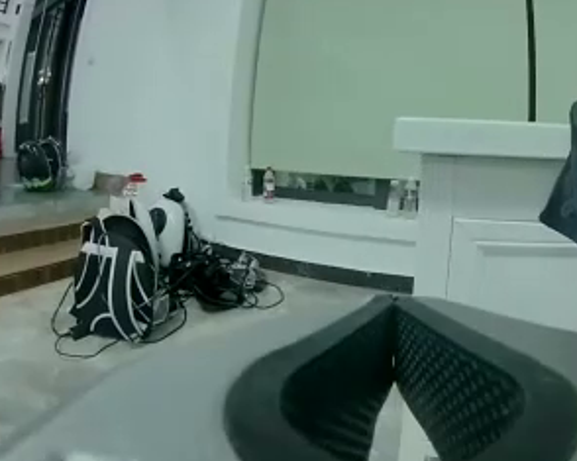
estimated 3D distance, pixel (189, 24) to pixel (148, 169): 103cm
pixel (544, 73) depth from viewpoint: 97cm
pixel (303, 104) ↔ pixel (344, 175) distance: 49cm
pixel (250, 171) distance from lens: 190cm
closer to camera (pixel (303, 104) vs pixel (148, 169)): pixel (303, 104)
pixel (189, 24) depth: 178cm
